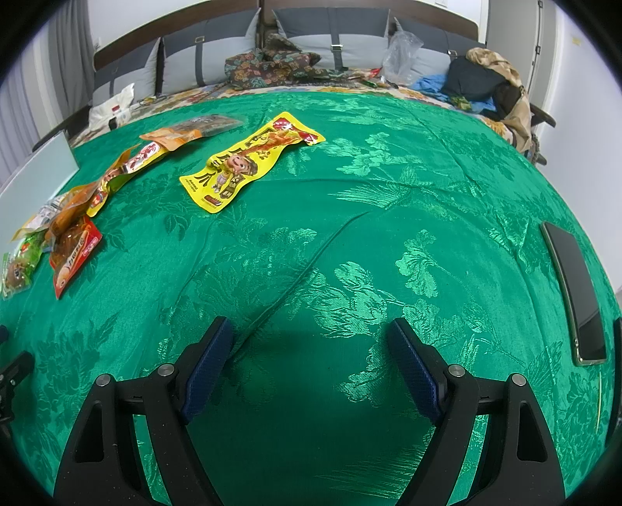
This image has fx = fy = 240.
The estimated depth of the spot at 467,299 from the camera is 0.129 meters.
The depth of the spot at 133,111 is 0.780 meters.
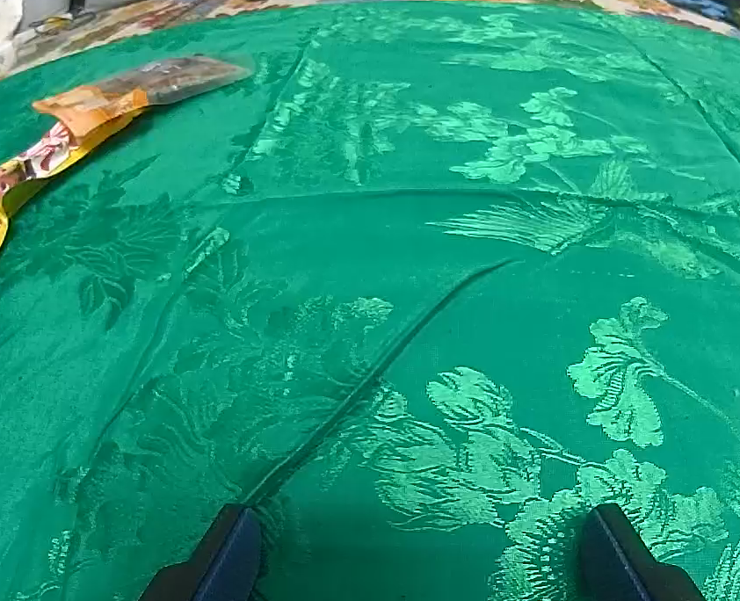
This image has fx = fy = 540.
The estimated depth of the spot at 591,52 from the camera is 0.350 meters.
The depth of the spot at 451,110 is 0.273 meters.
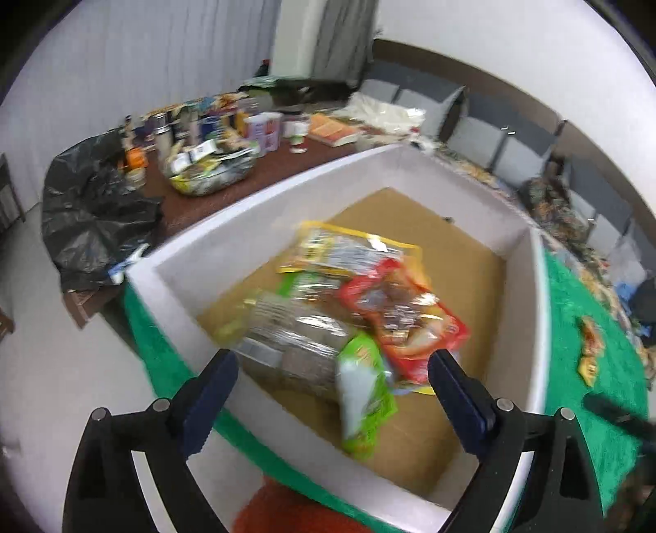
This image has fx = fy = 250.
The estimated depth of the spot at 375,205 from the camera is 0.445 meters.
The depth of the spot at 525,257 is 0.325 meters.
